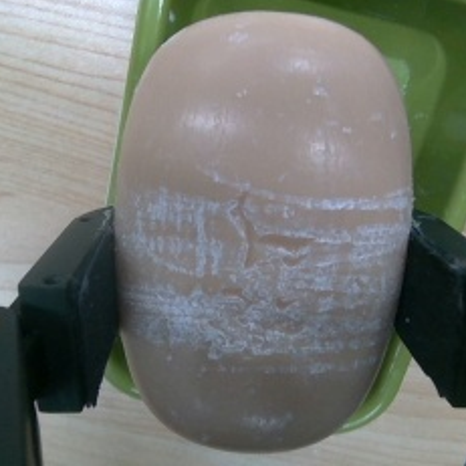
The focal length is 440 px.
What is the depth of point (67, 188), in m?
0.148
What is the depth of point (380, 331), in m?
0.083
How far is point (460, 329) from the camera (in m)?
0.072
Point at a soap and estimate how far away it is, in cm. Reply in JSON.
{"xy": [265, 174], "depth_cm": 7.0}
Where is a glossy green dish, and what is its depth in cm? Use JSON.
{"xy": [442, 27], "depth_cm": 11.5}
